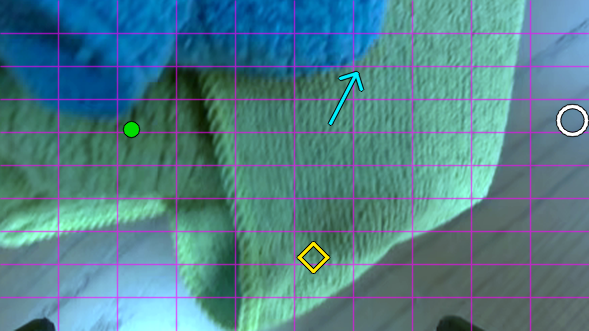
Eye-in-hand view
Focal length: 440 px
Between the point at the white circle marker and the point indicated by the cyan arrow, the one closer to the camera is the point indicated by the cyan arrow.
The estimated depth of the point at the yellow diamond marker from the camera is 4.4 inches.
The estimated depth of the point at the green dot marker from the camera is 3.6 inches.
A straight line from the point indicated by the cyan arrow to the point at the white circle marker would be 4.7 inches long.
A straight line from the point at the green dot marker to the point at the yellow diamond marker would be 2.2 inches long.
